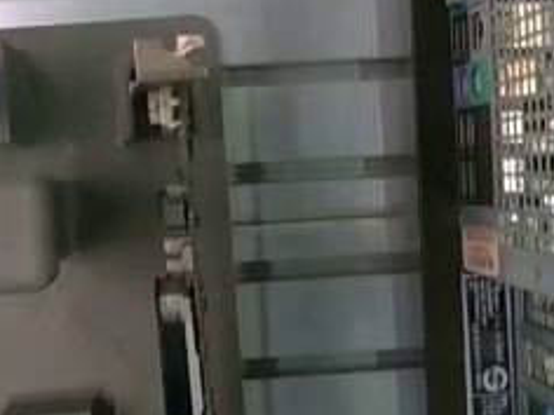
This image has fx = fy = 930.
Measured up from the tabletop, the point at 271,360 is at 0.0 cm.
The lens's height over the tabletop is 37.6 cm.
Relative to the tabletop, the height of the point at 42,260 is 14.7 cm.
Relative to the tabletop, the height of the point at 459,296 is 1.7 cm.
